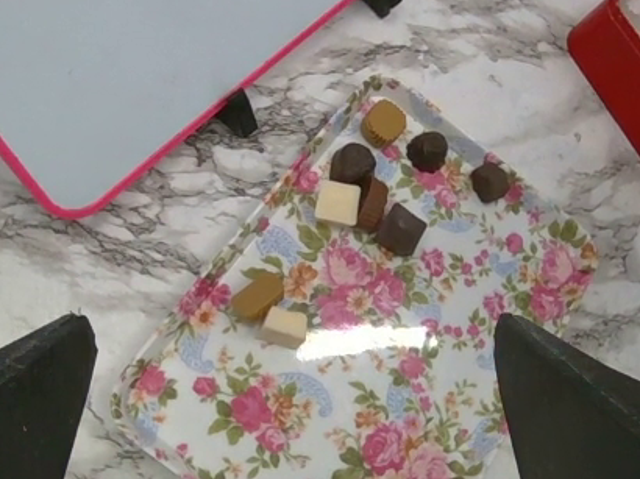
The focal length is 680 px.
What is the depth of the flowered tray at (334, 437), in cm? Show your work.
Physical span ≈ 21.5 cm
Opposite edges: (238, 237), (498, 441)
Span in pixels = √((498 − 238)² + (441 − 237)²) = 330 px
Depth = focal length × physical span ÷ span in pixels = 680 × 21.5 ÷ 330 = 44.3 cm
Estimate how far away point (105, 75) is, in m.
0.364
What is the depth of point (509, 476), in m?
0.442
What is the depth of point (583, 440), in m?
0.100
